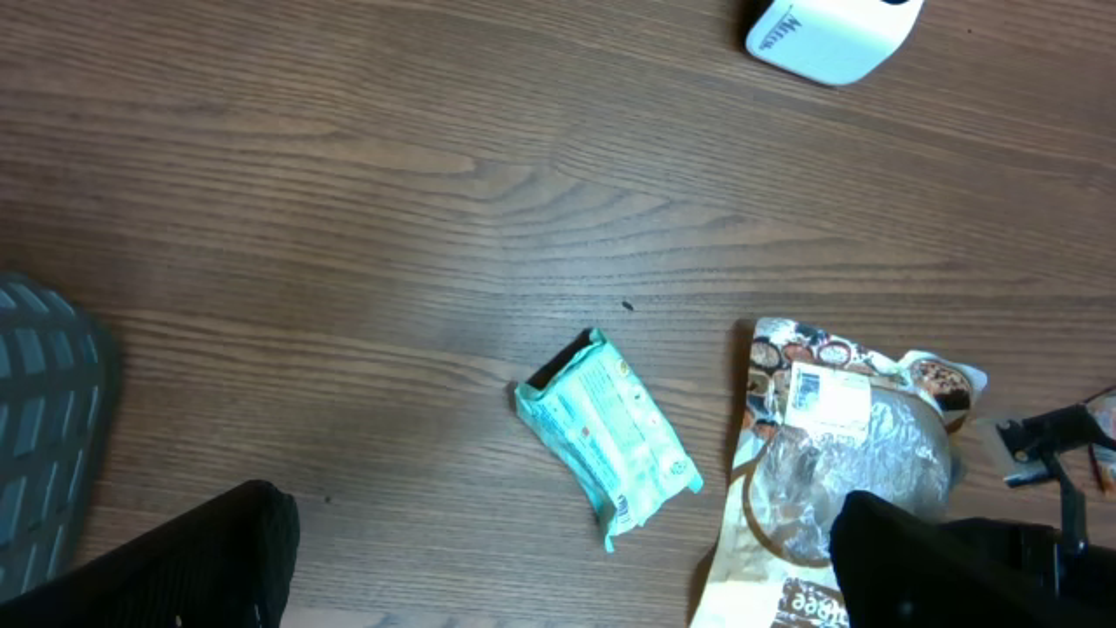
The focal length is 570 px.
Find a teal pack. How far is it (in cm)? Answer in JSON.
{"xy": [595, 417], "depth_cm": 33.8}
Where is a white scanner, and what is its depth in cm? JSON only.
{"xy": [827, 40], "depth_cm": 35.8}
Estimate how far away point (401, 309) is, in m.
0.345
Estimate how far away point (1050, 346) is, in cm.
44.2
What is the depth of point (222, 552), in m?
0.079
